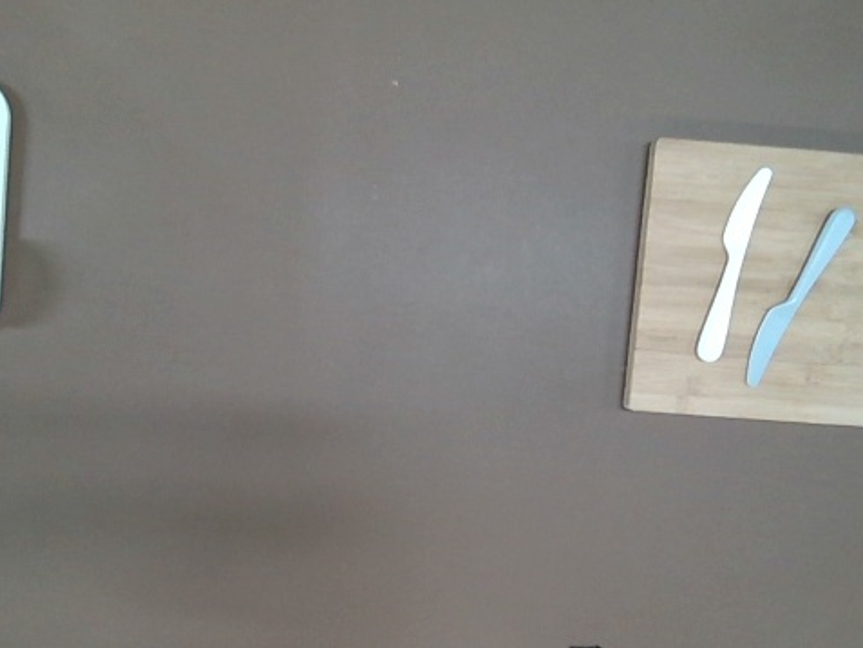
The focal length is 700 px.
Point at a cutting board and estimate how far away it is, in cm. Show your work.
Location: (844, 373)
Edges: (801, 421), (822, 152)
Apparent size = sqrt((822 - 801)^2 + (421 - 152)^2) = 270 px
Actual size ≈ 24.1 cm
Depth = focal length * actual size / apparent size = 700 * 24.1 / 270 = 62.5 cm
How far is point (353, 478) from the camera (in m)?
0.644
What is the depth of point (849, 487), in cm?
65.7
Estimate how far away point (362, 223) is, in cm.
61.8
